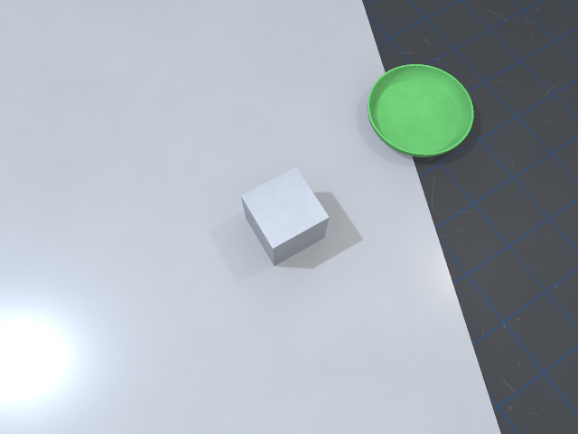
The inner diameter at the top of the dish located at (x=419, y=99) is 6 cm.
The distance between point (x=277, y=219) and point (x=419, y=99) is 14 cm.
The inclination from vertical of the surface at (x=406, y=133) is 90 deg.
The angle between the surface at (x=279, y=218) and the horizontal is 0 deg.
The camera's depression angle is 69 deg.
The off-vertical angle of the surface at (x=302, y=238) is 0 deg.
